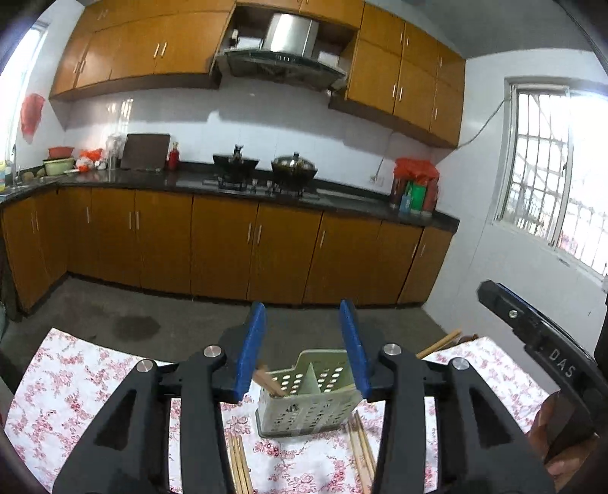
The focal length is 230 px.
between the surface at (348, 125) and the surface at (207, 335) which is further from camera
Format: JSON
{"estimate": "surface at (348, 125)"}
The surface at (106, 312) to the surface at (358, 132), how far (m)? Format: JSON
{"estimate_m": 2.33}
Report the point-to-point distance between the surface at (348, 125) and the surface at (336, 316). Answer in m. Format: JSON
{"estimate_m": 1.53}
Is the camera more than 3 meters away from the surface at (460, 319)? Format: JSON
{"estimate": false}
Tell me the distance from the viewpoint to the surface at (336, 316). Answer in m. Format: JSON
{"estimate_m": 1.66}
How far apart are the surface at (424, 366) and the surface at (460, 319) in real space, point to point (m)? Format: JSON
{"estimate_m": 1.94}
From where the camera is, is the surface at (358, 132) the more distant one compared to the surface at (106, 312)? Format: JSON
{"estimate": true}
